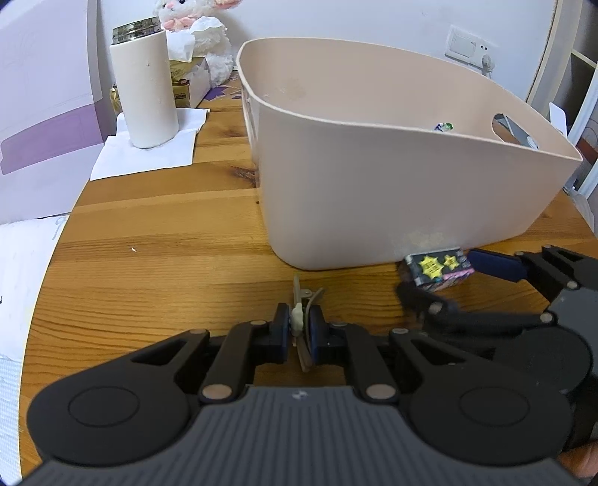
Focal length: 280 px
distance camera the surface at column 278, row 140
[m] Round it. 0.11 m
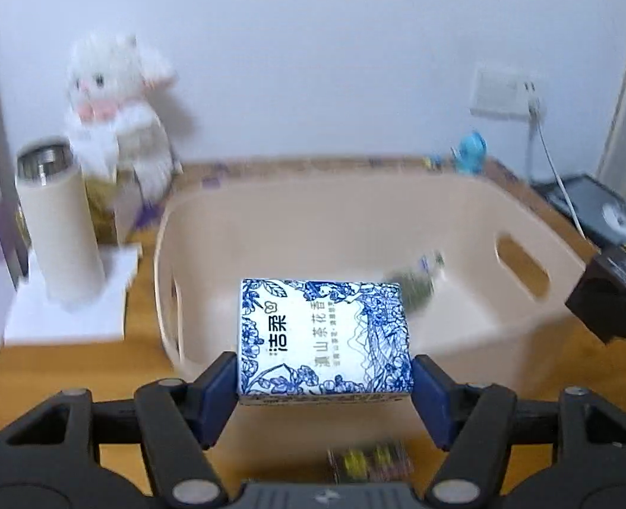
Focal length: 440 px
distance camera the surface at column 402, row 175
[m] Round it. 0.40 m
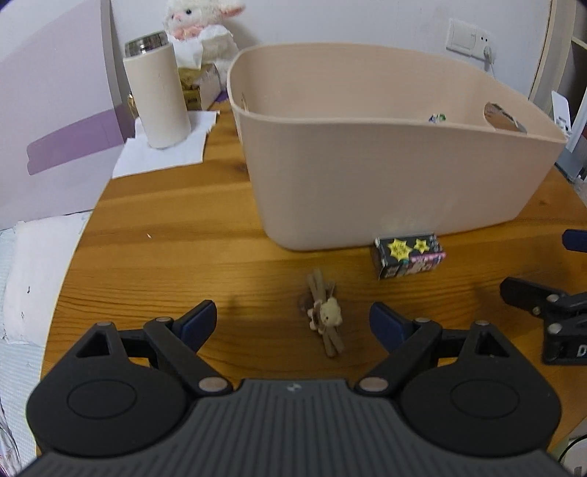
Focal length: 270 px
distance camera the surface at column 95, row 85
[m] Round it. 0.41 m
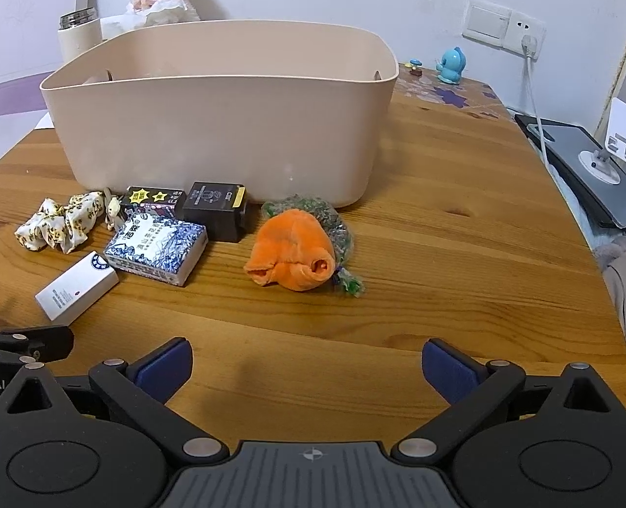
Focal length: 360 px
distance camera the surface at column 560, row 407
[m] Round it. 0.06 m
